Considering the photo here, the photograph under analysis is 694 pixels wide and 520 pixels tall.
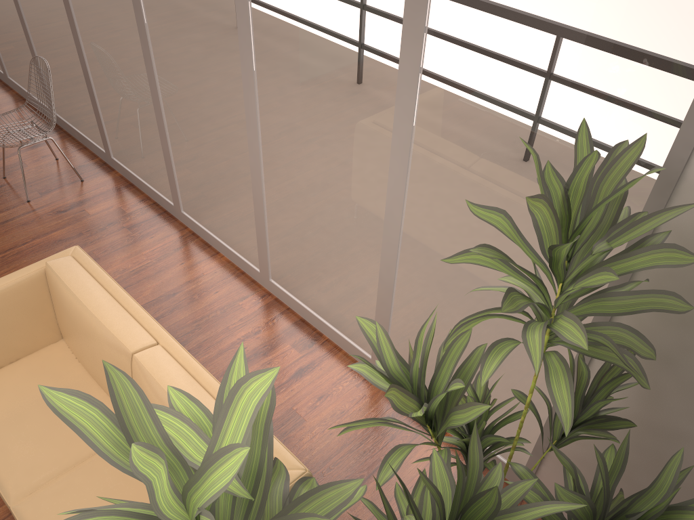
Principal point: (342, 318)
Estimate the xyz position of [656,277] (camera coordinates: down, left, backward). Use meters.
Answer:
(-0.13, -1.00, -1.91)

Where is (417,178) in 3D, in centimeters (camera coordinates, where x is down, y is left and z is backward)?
(-58, -31, -247)

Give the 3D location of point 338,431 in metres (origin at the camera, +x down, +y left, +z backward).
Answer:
(0.61, 0.02, -3.22)

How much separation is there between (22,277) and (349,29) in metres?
1.88

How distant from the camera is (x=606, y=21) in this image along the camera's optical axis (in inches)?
64.8

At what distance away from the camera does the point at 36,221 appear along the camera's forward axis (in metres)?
4.46

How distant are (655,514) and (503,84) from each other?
1374 millimetres

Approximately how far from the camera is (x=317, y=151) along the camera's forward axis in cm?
287

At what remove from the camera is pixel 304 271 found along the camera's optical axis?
3507 millimetres

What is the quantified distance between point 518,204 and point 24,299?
2.31m

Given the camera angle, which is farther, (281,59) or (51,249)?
(51,249)

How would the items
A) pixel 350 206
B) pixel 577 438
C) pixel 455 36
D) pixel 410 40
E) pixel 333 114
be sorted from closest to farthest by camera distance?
1. pixel 577 438
2. pixel 455 36
3. pixel 410 40
4. pixel 333 114
5. pixel 350 206

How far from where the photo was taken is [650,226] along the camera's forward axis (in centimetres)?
141

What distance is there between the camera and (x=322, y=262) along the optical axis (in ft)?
10.9

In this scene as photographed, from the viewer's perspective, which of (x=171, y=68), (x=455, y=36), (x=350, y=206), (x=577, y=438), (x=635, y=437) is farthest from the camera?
(x=171, y=68)

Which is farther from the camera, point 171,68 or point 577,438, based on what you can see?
point 171,68

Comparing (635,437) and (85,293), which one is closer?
(635,437)

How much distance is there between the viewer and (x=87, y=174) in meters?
4.93

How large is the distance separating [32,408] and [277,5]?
211cm

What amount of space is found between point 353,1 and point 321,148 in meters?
0.71

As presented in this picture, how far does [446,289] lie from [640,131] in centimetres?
111

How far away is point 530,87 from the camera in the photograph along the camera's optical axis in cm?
191

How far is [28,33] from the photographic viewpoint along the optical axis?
491 centimetres
